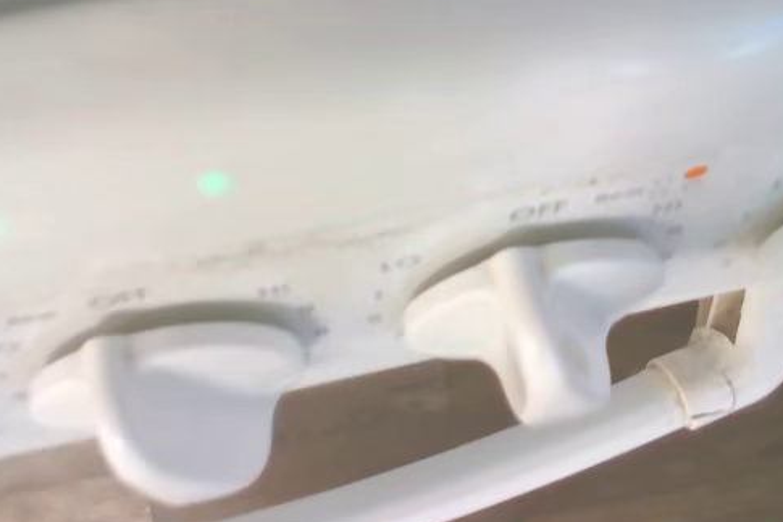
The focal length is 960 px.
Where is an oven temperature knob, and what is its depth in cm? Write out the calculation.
Location: (178, 399)
Opposite edges: (31, 412), (273, 412)
Size in the image = 273 − 31 = 242 px
Physical size ≈ 4.5 cm
Distance from the camera = focal length × physical size ÷ size in the image = 960 × 4.5 ÷ 242 = 17.9 cm
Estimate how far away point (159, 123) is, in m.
0.124
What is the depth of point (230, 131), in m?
0.125
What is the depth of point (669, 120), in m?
0.140
